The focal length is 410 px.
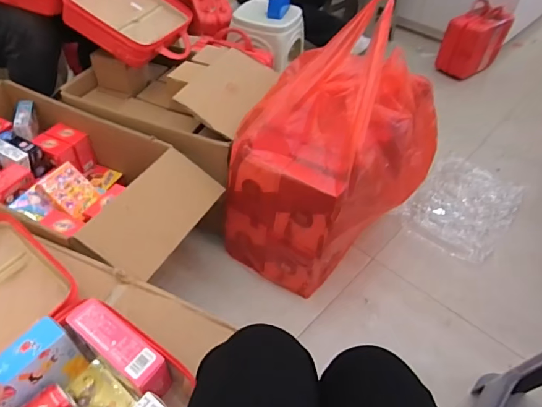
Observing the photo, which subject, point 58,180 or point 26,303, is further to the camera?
point 58,180

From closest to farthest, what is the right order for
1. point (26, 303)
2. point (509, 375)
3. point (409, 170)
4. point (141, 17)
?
point (26, 303) < point (509, 375) < point (409, 170) < point (141, 17)

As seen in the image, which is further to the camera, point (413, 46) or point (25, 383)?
point (413, 46)

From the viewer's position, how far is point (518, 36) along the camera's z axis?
7.023ft

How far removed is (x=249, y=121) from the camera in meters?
0.926

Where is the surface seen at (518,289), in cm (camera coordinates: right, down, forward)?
(73.0, 25.3, 123.8)

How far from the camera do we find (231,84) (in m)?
1.072

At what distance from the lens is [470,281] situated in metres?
1.178

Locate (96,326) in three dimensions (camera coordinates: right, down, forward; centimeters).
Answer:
(-23.7, 16.7, 55.0)

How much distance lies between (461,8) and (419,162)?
51.02 inches

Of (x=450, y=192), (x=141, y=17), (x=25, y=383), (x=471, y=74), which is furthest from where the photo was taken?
(x=471, y=74)

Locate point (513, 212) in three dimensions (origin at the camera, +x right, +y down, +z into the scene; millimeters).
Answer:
(747, 28, 1300)

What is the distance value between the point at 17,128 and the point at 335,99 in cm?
78.6

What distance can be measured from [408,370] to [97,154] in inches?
37.30

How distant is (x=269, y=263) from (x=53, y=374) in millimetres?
596

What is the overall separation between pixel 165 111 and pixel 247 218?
375 millimetres

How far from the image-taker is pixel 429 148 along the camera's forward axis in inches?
44.12

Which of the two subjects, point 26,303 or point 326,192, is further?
point 326,192

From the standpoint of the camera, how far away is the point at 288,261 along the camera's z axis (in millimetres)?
1012

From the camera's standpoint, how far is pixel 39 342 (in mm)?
530

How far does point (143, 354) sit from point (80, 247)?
0.324 metres

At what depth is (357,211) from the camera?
0.902m

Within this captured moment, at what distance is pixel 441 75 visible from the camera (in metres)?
1.987
